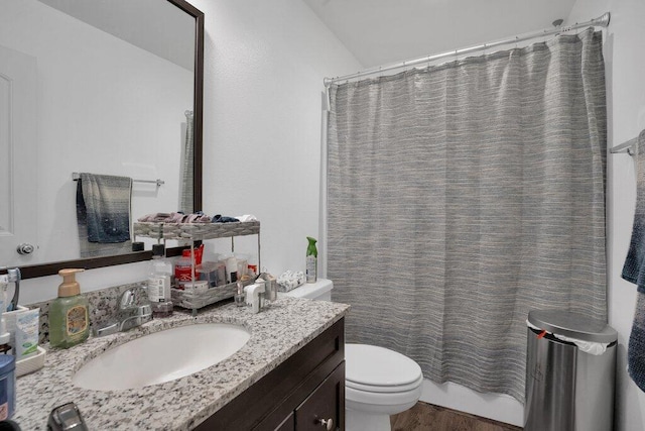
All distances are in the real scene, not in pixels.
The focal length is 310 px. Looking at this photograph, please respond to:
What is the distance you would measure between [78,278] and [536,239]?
2.00 metres

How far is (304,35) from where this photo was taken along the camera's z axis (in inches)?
77.4

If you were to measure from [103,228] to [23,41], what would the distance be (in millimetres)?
515

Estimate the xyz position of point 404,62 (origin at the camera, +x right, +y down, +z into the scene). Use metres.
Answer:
(0.51, -0.95, 1.96)

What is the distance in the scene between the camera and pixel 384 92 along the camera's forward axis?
2.06m

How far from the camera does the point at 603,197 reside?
1.51 metres

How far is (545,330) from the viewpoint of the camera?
1.41 metres

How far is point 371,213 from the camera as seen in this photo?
2098mm

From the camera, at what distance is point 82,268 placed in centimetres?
87

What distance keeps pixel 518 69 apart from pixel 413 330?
1.62 m

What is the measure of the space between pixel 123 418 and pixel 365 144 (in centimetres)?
191

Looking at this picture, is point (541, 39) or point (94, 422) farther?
point (541, 39)

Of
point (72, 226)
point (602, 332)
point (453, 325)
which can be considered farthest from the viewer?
point (453, 325)

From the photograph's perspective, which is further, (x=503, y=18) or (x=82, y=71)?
(x=503, y=18)

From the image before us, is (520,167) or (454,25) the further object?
(454,25)

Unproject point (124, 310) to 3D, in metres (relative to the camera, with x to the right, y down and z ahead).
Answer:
(-0.58, 0.28, 0.93)

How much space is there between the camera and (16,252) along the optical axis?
79cm

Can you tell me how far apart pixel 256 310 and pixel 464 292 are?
1.33m

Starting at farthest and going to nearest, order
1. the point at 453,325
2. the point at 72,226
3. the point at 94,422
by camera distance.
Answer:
1. the point at 453,325
2. the point at 72,226
3. the point at 94,422

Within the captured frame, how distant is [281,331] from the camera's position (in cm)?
88

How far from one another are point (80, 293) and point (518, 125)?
6.72ft

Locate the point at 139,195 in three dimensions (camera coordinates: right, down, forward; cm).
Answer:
(-62, -7, 107)

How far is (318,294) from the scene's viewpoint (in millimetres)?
1696
